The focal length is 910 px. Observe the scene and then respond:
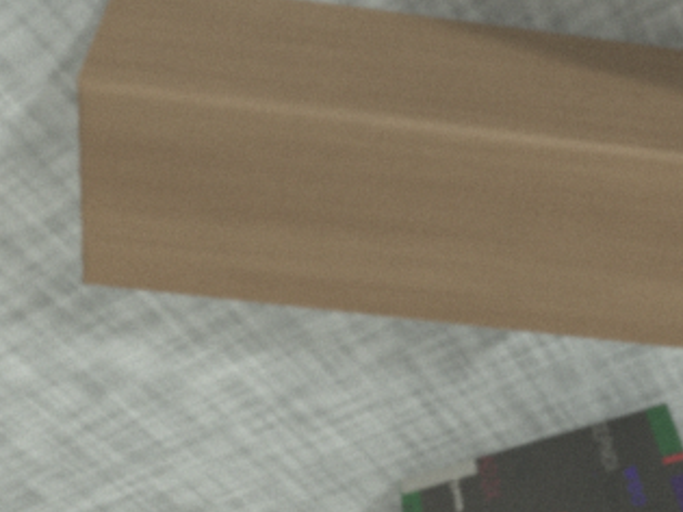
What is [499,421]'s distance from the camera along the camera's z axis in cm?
24.7

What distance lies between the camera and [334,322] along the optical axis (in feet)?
0.731

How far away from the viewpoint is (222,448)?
0.253 meters

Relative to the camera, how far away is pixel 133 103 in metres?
0.137

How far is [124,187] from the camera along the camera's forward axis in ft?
0.480

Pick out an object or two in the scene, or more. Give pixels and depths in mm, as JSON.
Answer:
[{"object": "block", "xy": [415, 165], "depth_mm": 145}]

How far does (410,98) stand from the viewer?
0.146 m

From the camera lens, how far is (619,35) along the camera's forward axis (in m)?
0.177
